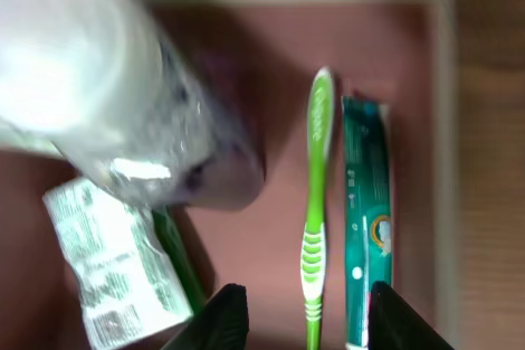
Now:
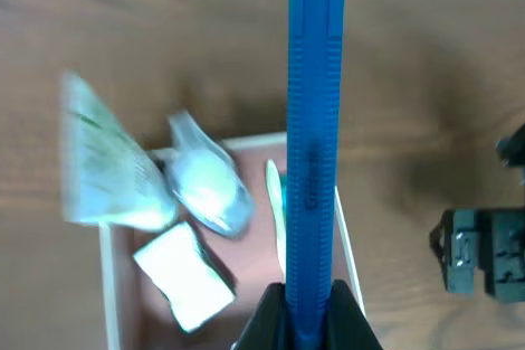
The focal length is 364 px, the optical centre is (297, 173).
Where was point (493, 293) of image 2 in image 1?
moved
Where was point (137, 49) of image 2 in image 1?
out of view
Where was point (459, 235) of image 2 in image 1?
moved
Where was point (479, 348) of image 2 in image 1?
out of view
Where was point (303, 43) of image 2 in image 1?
moved
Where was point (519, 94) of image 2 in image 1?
out of view
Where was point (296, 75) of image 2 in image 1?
moved
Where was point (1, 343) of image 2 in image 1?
out of view
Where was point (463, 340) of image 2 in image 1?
out of view
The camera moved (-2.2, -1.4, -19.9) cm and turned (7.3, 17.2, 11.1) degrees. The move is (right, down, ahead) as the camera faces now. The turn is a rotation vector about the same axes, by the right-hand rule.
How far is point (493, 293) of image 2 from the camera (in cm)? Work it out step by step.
Same point in image 1: it moved, so can't triangulate
Depth by eye ≈ 25.9 cm
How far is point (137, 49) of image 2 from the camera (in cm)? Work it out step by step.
Same point in image 1: out of view, so can't triangulate
Depth by eye ≈ 41.1 cm
